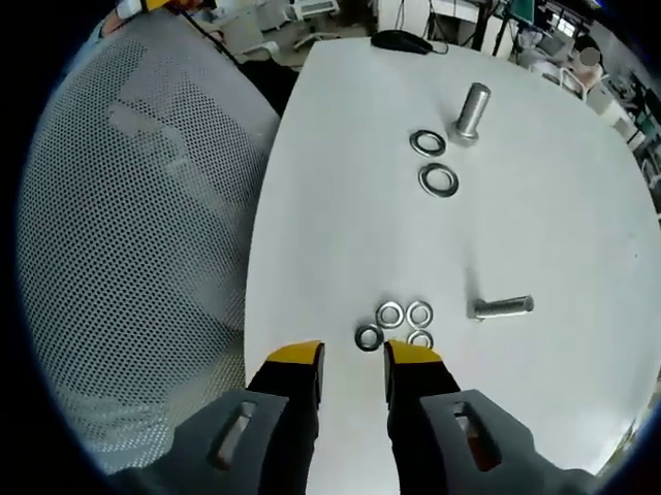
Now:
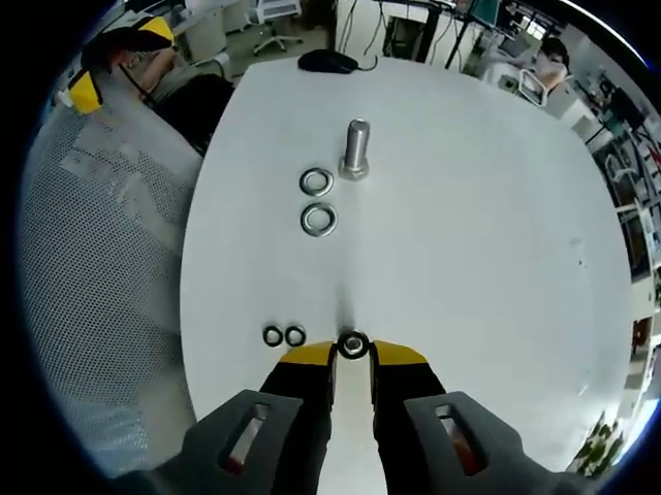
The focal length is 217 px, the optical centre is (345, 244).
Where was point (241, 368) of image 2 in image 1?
[338, 360]
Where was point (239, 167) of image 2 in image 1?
[332, 124]
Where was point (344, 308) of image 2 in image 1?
[472, 278]
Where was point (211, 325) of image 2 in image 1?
[298, 303]
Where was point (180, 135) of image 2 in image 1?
[256, 89]
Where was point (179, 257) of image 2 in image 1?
[248, 222]
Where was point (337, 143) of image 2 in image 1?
[438, 112]
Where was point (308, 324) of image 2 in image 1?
[435, 298]
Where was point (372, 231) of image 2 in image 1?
[491, 198]
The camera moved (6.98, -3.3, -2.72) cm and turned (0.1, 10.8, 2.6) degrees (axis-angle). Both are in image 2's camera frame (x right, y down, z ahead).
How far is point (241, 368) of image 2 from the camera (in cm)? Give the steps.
In image 1: (338, 360)
Lens distortion: too large to triangulate
Depth ≈ 15.9 cm
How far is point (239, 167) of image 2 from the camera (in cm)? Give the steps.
In image 1: (332, 124)
Lens distortion: too large to triangulate
Depth ≈ 22.5 cm
